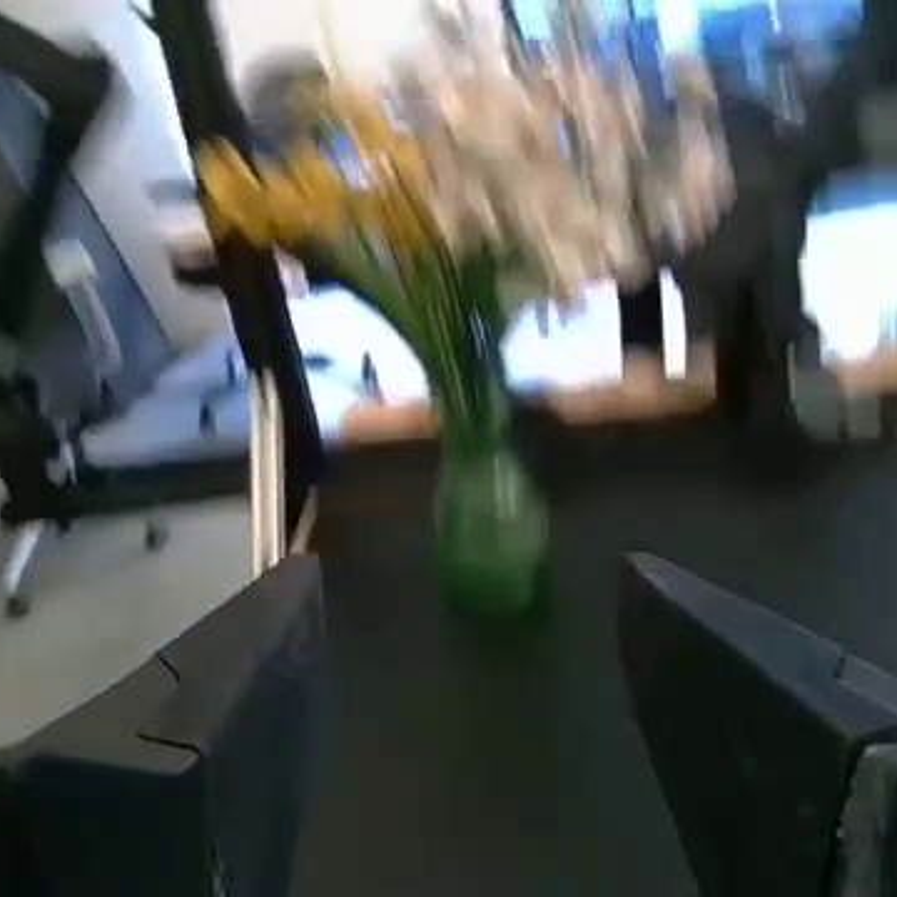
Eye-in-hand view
The vase near (x=489, y=509): still ahead of the fingertips after they advance 200 mm in the direction they face? (yes/no)
Yes.
